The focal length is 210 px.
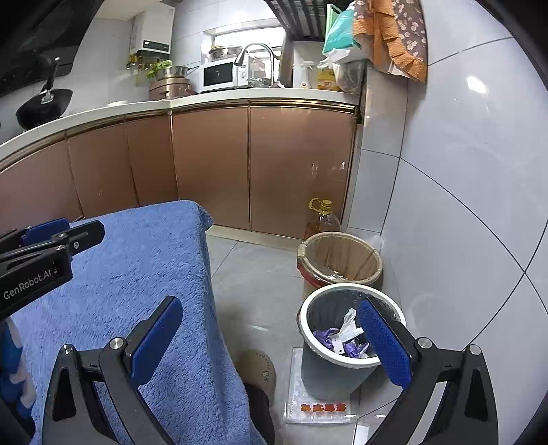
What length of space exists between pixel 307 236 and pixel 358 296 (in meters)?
0.421

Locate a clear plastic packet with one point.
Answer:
[318,407]

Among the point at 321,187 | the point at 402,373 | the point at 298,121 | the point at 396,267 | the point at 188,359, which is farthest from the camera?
the point at 321,187

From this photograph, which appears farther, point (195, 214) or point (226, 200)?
point (226, 200)

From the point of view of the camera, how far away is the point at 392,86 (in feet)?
1.465

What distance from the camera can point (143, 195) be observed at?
2.826 ft

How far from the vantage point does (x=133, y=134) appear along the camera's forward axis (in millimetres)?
696

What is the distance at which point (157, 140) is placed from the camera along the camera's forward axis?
0.856 m

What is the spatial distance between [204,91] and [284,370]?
1.738m

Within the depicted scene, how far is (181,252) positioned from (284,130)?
69.6 centimetres

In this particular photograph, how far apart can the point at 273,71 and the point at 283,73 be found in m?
0.092

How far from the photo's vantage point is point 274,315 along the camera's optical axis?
2.542 feet

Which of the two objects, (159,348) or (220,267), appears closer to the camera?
(159,348)

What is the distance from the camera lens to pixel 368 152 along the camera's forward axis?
0.599m

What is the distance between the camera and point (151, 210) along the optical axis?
463mm

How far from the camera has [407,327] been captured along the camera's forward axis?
37.7 cm

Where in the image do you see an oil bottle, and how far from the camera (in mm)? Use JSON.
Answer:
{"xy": [324, 219], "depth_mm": 852}

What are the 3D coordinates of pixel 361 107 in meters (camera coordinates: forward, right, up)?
(0.561, 0.307, 0.439)

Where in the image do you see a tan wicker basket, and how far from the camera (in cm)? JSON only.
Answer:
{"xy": [342, 257], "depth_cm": 78.6}

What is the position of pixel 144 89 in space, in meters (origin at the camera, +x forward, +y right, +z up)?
(1.092, -0.964, 1.139)
